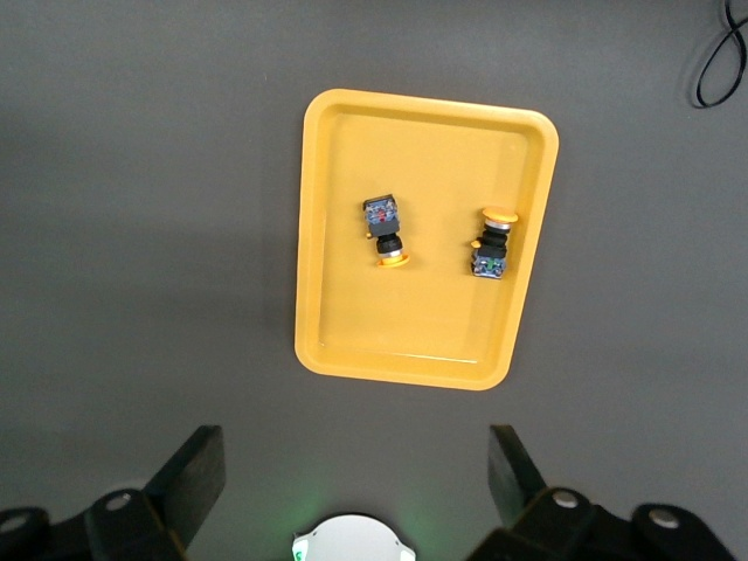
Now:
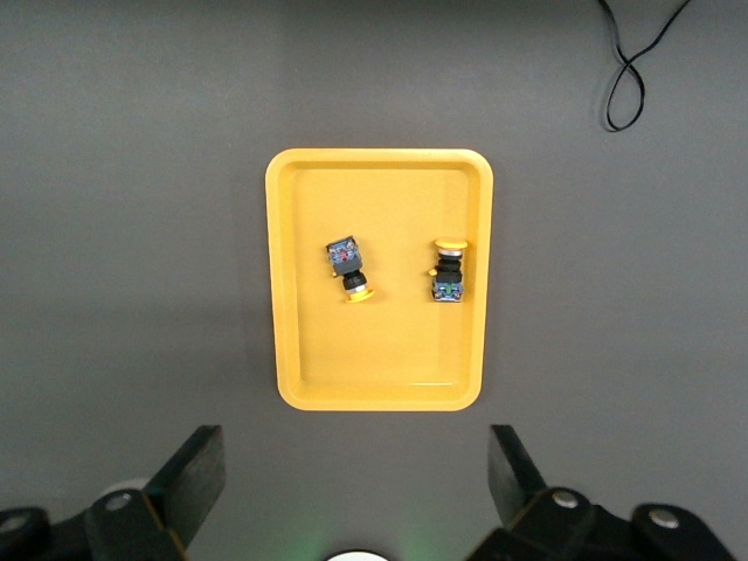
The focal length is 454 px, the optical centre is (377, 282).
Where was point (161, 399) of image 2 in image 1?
[169, 346]
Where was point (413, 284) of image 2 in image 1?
[452, 254]
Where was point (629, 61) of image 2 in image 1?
[736, 26]
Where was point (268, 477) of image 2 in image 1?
[274, 435]
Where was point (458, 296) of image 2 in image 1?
[499, 273]
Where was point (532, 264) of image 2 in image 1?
[582, 246]
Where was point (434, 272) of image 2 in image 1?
[477, 244]
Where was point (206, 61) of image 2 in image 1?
out of view
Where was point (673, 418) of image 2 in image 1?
[699, 420]
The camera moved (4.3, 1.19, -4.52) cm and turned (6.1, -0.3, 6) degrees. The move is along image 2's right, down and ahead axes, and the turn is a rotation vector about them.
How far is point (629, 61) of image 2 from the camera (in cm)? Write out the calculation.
In image 1: (736, 26)
Lens distortion: small
Without the rotation = (736, 26) rotated by (-6.1, 0.3, -6) degrees = (695, 52)
Shift in x = 695 - 629 = 66 px
Pixels from centre = 695 - 377 = 318 px
Depth = (focal length × move right - pixels from centre × move ahead) / shift = (454 × 4.3 - 318 × (-4.52)) / 66 = (1952.2 - (-1437.36)) / 66 = 3389.56 / 66 = 51.4 cm
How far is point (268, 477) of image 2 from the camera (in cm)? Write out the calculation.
In image 1: (274, 435)
Lens distortion: small
Without the rotation = (274, 435) rotated by (-6.1, 0.3, -6) degrees = (292, 501)
Shift in x = 292 - 268 = 24 px
Pixels from centre = 292 - 377 = -85 px
Depth = (focal length × move right - pixels from centre × move ahead) / shift = (454 × 4.3 - (-85) × (-4.52)) / 24 = (1952.2 - 384.2) / 24 = 1568 / 24 = 65.3 cm
